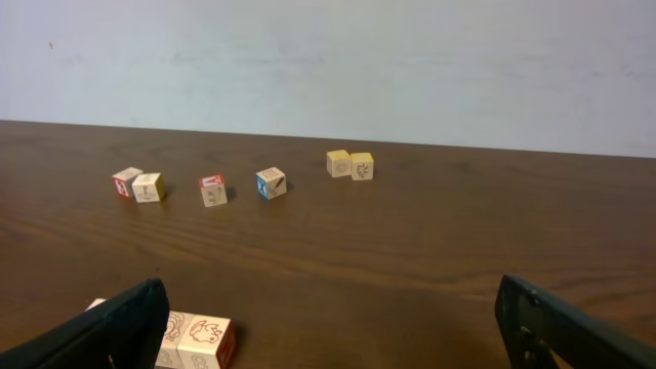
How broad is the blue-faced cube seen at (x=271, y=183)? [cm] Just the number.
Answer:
3.8
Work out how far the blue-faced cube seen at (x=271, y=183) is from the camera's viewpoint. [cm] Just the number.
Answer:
43.2
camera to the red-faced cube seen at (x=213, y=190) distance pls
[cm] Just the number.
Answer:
42.4
